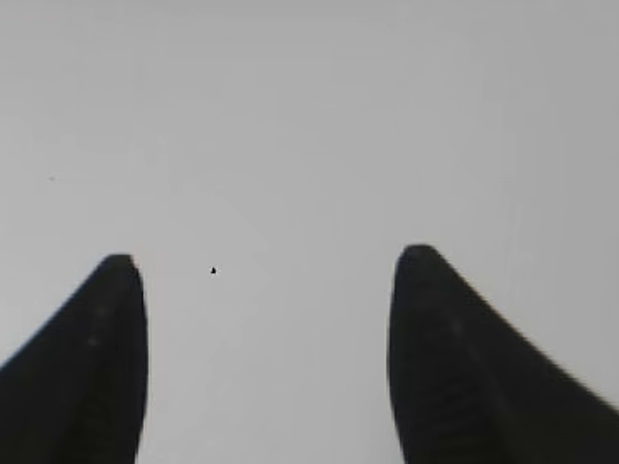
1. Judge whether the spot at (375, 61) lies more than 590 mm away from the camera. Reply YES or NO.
NO
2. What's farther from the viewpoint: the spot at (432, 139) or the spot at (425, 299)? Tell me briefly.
The spot at (432, 139), I'd say.
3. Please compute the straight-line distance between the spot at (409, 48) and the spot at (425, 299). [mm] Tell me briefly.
It comes to 369 mm.
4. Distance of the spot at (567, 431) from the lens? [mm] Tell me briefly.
Around 78 mm.
